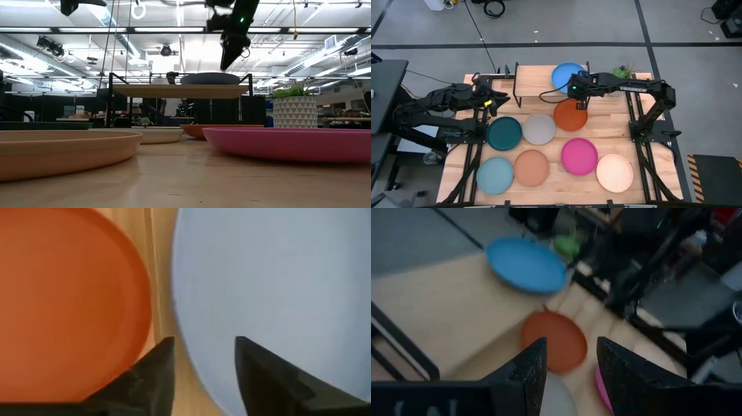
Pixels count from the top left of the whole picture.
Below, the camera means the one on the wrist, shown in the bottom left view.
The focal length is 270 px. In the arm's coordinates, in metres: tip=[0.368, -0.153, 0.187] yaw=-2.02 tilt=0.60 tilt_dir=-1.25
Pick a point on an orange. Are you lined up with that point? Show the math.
Orange: pixel (30, 295)
Spot straight below the gripper: (118, 326)
Error right in the image: about -0.078 m
Error up in the image: about 0.029 m
Image right, in the arm's axes = (cos(yaw), sin(yaw)) = (cos(-2.02), sin(-2.02)) = (-0.434, -0.901)
Image up, in the arm's axes = (-sin(yaw), cos(yaw)) = (0.901, -0.434)
Move = error right * image right + error up * image up = -0.078 * (-0.434, -0.901) + 0.029 * (0.901, -0.434) = (0.060, 0.058) m
Target = tip + move = (0.368, -0.153) + (0.060, 0.058) = (0.428, -0.095) m
Length of the move = sqrt(0.060^2 + 0.058^2) = 0.083 m
Lined up (within 0.02 m)? 0.083 >= 0.02, so no
